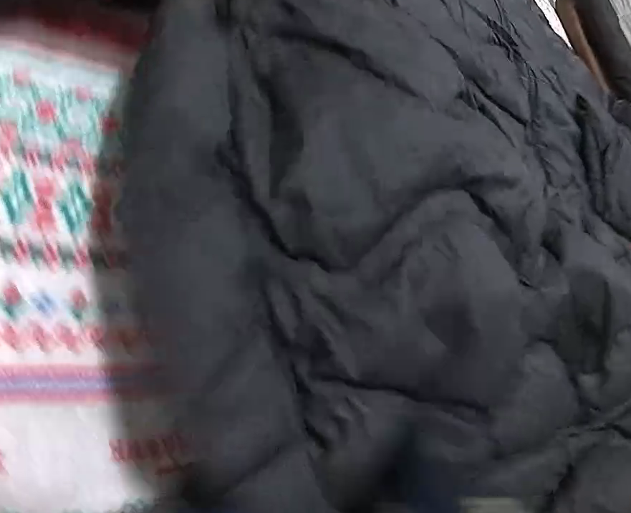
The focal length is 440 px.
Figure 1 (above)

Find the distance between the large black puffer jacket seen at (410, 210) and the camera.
13.4 centimeters.
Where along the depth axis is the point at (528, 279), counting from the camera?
15.9 centimeters.
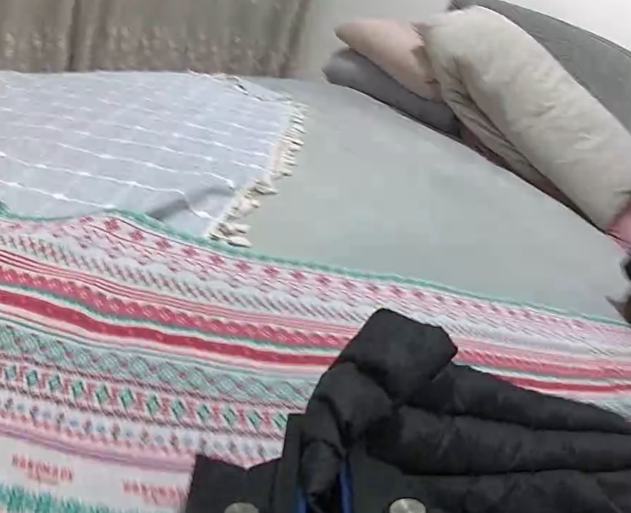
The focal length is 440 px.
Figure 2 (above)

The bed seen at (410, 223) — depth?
65.6 centimeters.
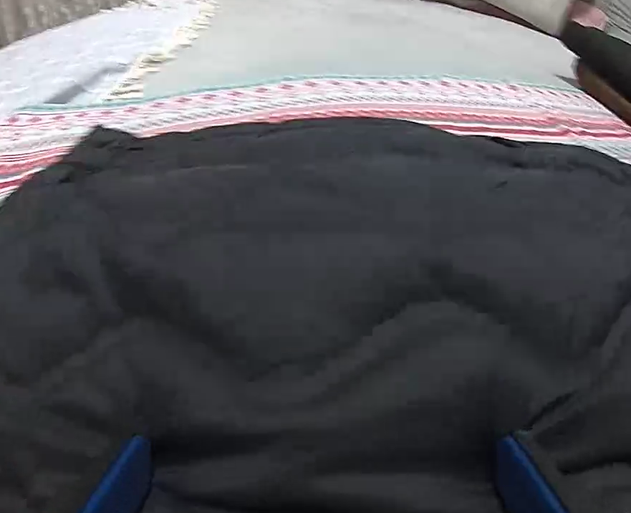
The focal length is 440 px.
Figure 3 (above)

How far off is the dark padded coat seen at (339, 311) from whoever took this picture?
12.0 centimeters.
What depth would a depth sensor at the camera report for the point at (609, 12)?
118.2 centimeters.
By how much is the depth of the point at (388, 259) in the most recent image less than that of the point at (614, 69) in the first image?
45.9 centimeters.
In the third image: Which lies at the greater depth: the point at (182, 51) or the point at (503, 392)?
The point at (182, 51).
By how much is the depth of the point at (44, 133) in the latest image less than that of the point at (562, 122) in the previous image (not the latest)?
85.6 centimeters.
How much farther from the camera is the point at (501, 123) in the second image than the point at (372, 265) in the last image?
114.7 centimeters.
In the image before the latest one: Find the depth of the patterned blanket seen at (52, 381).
23.6 centimeters.
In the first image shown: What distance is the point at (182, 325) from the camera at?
9.5 centimeters.
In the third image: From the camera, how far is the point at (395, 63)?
56.6 centimeters.
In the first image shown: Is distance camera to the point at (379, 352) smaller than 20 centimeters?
Yep.
